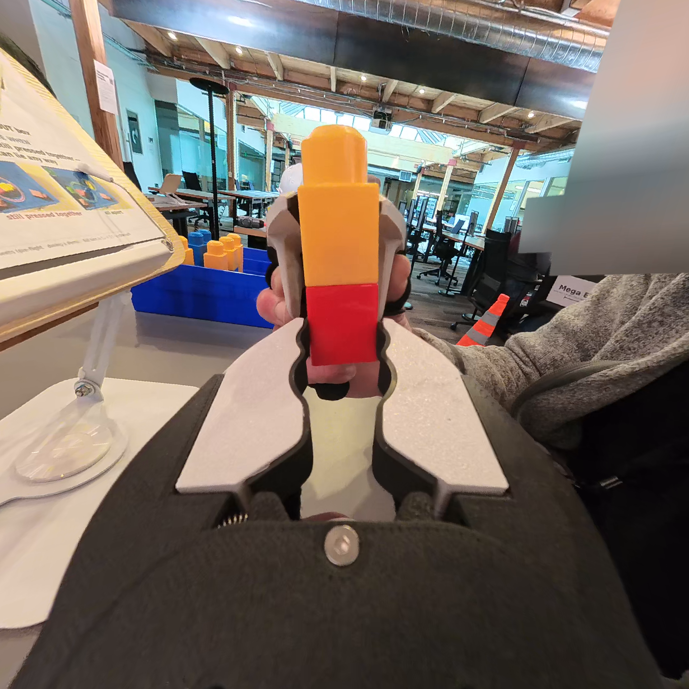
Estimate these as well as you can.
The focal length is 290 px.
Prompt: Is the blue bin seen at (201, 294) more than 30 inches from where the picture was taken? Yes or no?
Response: No

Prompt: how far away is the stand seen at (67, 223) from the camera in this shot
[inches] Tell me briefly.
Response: Looks like 8.3 inches.

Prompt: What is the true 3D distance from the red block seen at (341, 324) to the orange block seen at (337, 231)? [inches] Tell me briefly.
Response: I get 1.5 inches.

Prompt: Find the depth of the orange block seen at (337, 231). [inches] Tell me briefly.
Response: 4.5 inches from the camera.

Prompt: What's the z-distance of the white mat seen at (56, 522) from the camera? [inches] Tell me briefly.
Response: Approximately 8.2 inches.

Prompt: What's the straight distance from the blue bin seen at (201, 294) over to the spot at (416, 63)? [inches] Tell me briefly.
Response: Estimated: 170.3 inches.

